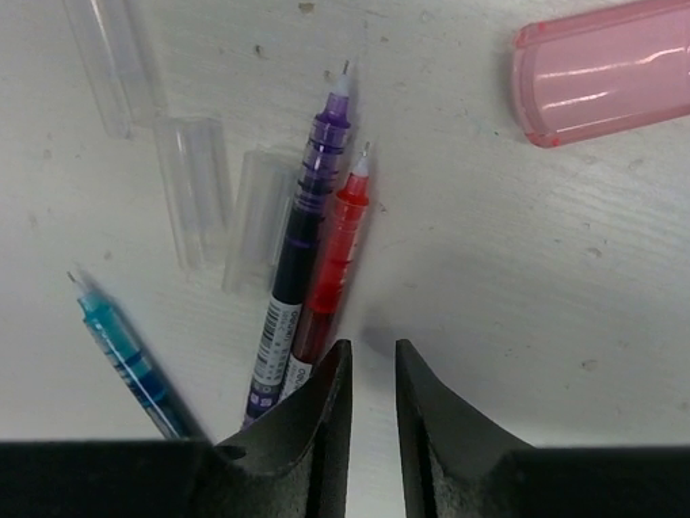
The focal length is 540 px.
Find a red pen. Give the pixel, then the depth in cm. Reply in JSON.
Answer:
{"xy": [338, 250], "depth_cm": 14.4}

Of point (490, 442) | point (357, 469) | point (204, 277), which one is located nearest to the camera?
point (490, 442)

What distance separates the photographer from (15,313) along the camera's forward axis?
0.586ft

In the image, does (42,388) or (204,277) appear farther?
(42,388)

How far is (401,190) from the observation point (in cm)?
14.0

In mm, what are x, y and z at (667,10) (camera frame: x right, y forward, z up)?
(65, 105, 51)

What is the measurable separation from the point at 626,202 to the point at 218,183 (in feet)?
0.351

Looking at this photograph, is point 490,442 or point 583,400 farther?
point 583,400

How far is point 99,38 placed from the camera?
0.455 ft

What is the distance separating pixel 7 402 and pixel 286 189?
13.7cm

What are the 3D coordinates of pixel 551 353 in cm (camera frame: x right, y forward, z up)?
(6.0, 15.1, -2.7)

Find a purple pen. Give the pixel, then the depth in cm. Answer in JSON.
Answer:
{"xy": [302, 235], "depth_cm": 14.1}

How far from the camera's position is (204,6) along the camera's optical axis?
0.430 feet

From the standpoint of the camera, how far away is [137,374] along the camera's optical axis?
0.564 ft

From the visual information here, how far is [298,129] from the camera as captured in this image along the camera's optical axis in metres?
0.139

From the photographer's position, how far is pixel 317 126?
0.433 feet

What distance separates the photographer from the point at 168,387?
7.09 inches

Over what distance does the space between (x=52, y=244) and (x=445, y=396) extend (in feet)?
0.426

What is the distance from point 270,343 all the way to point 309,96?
7.0cm
